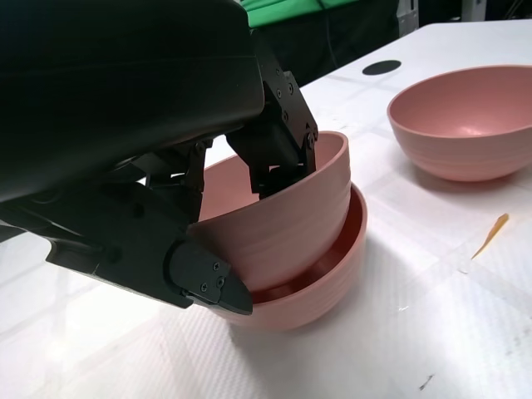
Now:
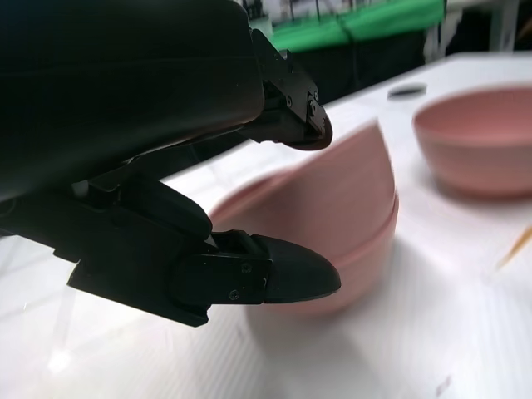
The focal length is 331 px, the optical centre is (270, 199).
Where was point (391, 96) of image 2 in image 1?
[365, 70]
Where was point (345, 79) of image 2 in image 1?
[319, 51]
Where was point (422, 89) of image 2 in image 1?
[396, 65]
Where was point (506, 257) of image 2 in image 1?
[482, 247]
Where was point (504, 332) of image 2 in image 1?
[477, 326]
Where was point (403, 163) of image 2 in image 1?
[380, 148]
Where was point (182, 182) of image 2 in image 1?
hidden
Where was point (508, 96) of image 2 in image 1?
[479, 79]
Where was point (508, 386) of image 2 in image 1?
[480, 379]
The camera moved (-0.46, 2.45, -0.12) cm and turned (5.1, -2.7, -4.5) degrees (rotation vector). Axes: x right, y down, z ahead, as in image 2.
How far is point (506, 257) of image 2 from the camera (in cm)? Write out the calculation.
Same point in image 1: (482, 247)
Lens distortion: small
With the camera's turn undone = (482, 247) rotated by (-5.1, 2.7, 4.5) degrees = (503, 298)
Disparity in y = 298 - 257 = 41 px
Pixels from centre = 298 - 199 = 99 px
Depth = (focal length · move down - pixels from centre · move ahead) / disparity = (331 · 2.45 - 99 · (-0.12)) / 41 = (810.95 - (-11.88)) / 41 = 822.83 / 41 = 20.1 cm
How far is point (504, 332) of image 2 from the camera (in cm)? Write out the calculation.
Same point in image 1: (477, 326)
Lens distortion: small
With the camera's turn undone = (477, 326) rotated by (-5.1, 2.7, 4.5) degrees = (496, 384)
Disparity in y = 384 - 332 = 52 px
Pixels from centre = 384 - 199 = 185 px
Depth = (focal length · move down - pixels from centre · move ahead) / disparity = (331 · 2.45 - 185 · (-0.12)) / 52 = (810.95 - (-22.2)) / 52 = 833.15 / 52 = 16.0 cm
